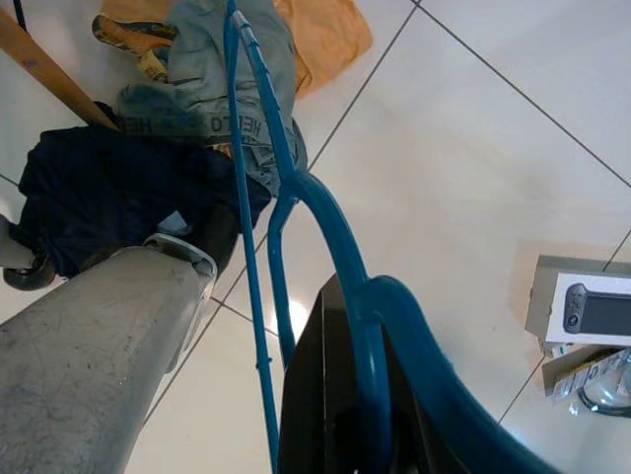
### Report the point-to-point distance between the point at (337, 61) and the point at (394, 246). Measure in cm.
31.5

### From where this photo was taken, how far away is the point at (394, 246), in cm?
68.9

### What's the 3D distance the point at (567, 318) to the point at (385, 364), in cm?
78.2

### Range to the point at (337, 61), in cm?
62.1

